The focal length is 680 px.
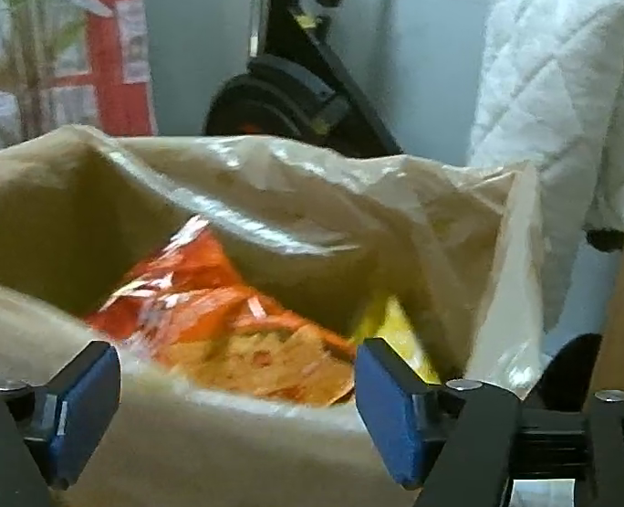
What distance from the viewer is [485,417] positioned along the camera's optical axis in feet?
0.29

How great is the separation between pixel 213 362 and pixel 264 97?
1126 millimetres

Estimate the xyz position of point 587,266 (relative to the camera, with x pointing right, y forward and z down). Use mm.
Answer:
(366, 861, 22)

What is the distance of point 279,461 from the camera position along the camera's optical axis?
20.1 centimetres

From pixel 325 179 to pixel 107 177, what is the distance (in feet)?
0.51

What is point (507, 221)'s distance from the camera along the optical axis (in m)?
0.32

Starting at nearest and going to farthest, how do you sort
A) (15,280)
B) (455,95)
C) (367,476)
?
1. (367,476)
2. (15,280)
3. (455,95)

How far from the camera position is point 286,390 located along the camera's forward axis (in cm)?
31.1

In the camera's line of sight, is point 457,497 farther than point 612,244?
No

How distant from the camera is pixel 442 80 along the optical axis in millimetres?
1468

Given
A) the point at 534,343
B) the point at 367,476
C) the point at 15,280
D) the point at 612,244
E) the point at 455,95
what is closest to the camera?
the point at 367,476

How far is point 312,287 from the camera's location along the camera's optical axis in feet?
1.35

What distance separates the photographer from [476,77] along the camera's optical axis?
139.1cm

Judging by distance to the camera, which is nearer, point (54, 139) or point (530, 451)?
point (530, 451)

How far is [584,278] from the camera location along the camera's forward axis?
87.7 centimetres

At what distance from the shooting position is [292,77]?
4.292 feet

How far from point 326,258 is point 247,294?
69 millimetres

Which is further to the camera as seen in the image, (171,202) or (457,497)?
(171,202)

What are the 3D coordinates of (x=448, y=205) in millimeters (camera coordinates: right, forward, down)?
(75, 374, -25)

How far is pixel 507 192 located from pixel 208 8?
1.48 metres

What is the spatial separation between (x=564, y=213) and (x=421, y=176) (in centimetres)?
44.9

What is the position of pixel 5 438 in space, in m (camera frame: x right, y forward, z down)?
(-0.038, 0.078, 0.024)

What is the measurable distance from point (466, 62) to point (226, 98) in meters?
0.54
